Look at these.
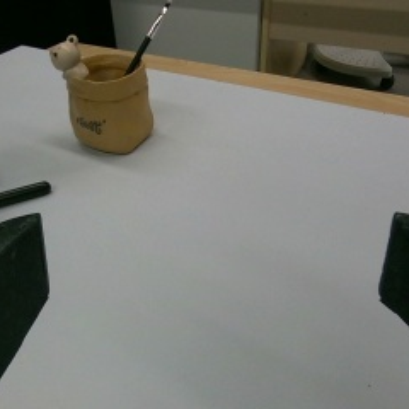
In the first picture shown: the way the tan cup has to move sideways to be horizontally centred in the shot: right.
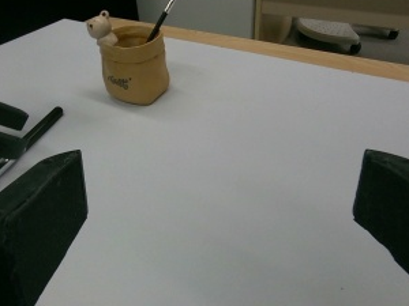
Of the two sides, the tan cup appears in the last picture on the left.
